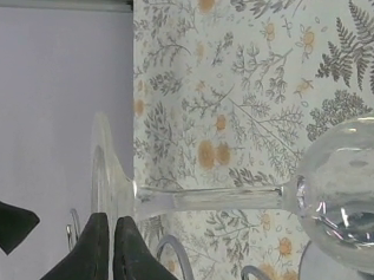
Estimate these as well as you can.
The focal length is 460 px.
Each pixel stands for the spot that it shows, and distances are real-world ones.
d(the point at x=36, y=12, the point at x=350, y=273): 65.1cm
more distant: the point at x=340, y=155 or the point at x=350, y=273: the point at x=350, y=273
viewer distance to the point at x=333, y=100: 43.6cm
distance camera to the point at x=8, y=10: 76.7cm
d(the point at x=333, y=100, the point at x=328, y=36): 5.7cm
